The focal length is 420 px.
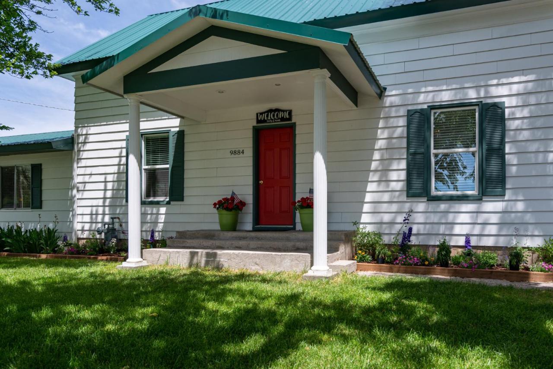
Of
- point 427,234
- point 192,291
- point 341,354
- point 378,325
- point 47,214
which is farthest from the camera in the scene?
point 47,214

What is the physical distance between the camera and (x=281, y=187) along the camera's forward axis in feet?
28.7

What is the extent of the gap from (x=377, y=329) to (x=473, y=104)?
5.07 metres

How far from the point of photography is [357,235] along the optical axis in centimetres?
774

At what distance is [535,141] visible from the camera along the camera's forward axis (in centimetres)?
688

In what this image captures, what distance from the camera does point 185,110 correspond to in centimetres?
872

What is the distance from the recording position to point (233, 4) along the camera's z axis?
409 inches

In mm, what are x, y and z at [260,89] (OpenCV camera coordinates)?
(-286, -1725, 7707)

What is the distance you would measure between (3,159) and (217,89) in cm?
817

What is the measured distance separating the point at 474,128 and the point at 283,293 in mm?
4633

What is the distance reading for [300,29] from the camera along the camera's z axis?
569cm

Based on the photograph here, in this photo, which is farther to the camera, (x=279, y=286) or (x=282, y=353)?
(x=279, y=286)

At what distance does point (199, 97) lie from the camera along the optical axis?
26.9 feet

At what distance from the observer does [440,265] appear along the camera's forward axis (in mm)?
7047

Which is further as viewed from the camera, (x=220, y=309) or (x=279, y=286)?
(x=279, y=286)

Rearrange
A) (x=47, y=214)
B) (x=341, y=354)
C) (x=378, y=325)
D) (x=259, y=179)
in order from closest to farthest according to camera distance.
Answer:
(x=341, y=354) → (x=378, y=325) → (x=259, y=179) → (x=47, y=214)

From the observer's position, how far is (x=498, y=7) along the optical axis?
7.07 metres

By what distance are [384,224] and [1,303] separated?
5.94 metres

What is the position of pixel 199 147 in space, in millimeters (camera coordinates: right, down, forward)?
(-1703, -825, 9430)

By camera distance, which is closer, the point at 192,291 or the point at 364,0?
the point at 192,291

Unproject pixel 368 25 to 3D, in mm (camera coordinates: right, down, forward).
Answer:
(1734, -2981, 7984)

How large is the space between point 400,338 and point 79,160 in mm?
9522

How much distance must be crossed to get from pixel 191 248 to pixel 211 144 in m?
2.50
